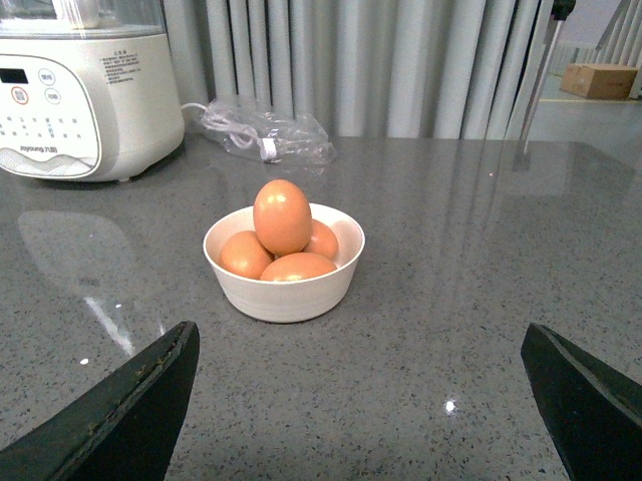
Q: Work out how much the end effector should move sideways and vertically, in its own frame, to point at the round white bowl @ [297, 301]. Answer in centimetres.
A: left: 2.5 cm, down: 9.5 cm
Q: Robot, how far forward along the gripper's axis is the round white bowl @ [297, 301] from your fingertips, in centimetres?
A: 13.5 cm
